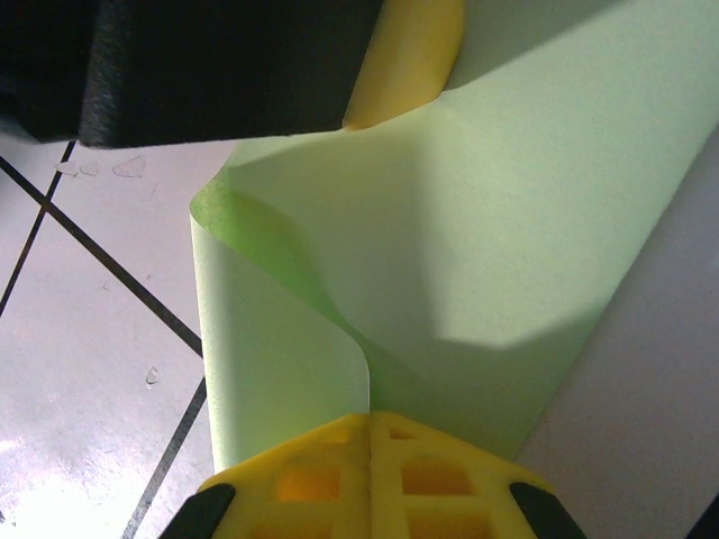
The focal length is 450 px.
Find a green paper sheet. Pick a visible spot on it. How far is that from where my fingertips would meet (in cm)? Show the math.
Where the fingertips would meet: at (369, 437), depth ≈ 9.3 cm
Green paper sheet: at (445, 247), depth ≈ 9.3 cm
Ahead = object depth - fingertip depth = 9.3 - 9.3 = 0.0 cm
Right of the fingertips ≈ 1.6 cm
Down from the fingertips ≈ -4.0 cm
Distance = √(ahead² + right² + down²) = √(0.0² + 1.6² + (-4.0)²) = 4.3 cm
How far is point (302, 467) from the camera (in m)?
0.071
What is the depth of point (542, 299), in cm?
8.4
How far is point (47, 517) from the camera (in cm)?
14.2
